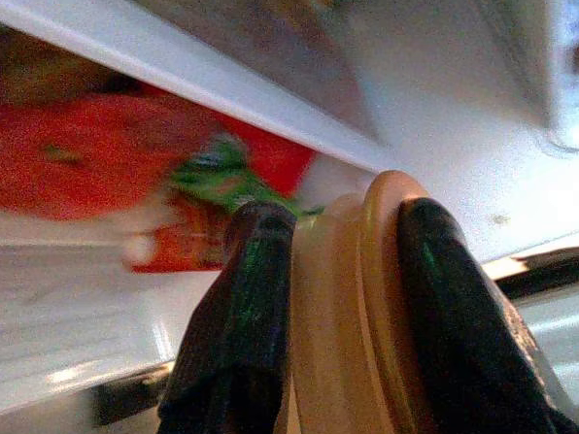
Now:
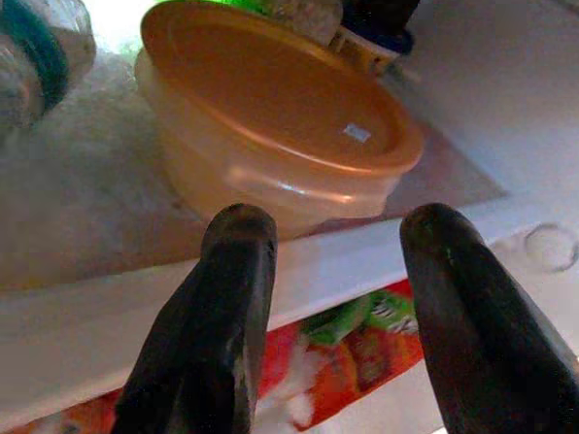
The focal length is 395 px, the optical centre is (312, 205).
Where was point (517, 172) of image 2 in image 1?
[388, 151]
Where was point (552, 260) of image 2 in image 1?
hidden
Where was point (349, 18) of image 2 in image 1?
out of view
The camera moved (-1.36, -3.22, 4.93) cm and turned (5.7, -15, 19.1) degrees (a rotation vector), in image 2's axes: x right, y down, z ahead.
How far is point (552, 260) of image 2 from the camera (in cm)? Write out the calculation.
In image 1: hidden, so can't triangulate
Estimated depth ≈ 36.9 cm
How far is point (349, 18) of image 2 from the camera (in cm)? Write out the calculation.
In image 1: out of view, so can't triangulate
Estimated depth ≈ 36.7 cm
